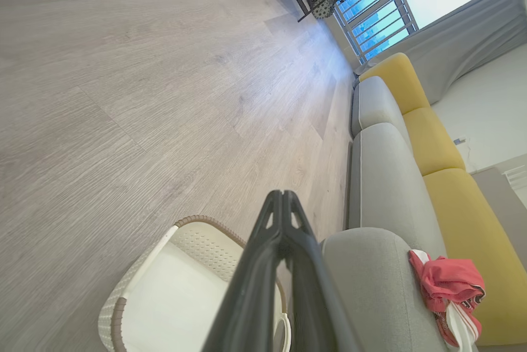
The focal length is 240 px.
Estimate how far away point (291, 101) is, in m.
1.306
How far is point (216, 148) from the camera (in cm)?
72.6
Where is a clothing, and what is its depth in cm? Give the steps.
Position in the image: (446, 288)
Endpoints: (426, 306), (484, 285)
Size in pixels = √((484 - 426)² + (306 - 285)²) = 62 px
Physical size ≈ 14.0 cm
Depth = focal length · physical size / size in pixels = 240 · 14.0 / 62 = 54.2 cm
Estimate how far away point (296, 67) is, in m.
1.586
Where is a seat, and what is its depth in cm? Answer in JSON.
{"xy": [378, 288], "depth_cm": 56.3}
